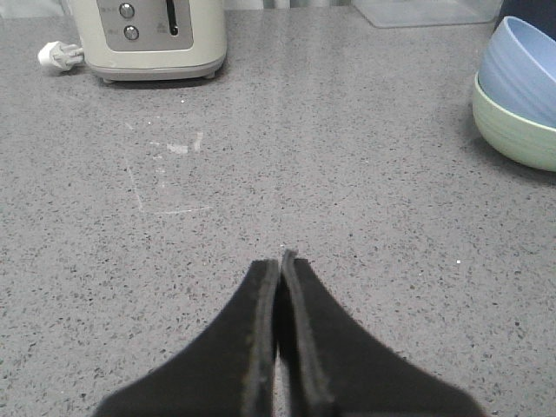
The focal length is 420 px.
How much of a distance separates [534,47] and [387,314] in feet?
0.905

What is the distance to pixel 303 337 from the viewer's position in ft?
0.259

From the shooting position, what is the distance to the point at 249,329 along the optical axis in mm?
81

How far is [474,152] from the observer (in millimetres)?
379

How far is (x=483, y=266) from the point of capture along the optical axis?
0.281m

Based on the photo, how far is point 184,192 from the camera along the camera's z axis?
0.332 meters

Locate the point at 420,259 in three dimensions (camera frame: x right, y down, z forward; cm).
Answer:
(9.5, 4.7, 28.5)

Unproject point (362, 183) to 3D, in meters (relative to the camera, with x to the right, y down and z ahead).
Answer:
(0.068, -0.004, 0.344)

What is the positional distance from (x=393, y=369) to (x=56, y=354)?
0.222 meters

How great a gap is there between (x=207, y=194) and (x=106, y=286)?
0.329 feet

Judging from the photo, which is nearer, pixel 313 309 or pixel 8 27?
pixel 313 309

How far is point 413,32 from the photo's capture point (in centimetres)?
59.5

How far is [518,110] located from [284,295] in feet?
0.929

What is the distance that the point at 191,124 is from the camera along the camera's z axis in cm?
40.6

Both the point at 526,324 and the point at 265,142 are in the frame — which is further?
the point at 265,142

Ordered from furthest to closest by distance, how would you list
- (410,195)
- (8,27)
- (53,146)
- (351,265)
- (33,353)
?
(8,27) → (53,146) → (410,195) → (351,265) → (33,353)

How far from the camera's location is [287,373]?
0.099 m

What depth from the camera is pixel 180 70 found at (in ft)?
1.454

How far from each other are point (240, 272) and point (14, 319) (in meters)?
0.132

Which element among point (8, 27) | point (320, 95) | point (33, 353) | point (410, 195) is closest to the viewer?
point (33, 353)

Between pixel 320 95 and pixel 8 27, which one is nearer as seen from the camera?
pixel 320 95

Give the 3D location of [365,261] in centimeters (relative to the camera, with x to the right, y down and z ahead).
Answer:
(5.7, 4.8, 28.2)

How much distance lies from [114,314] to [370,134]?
266 mm
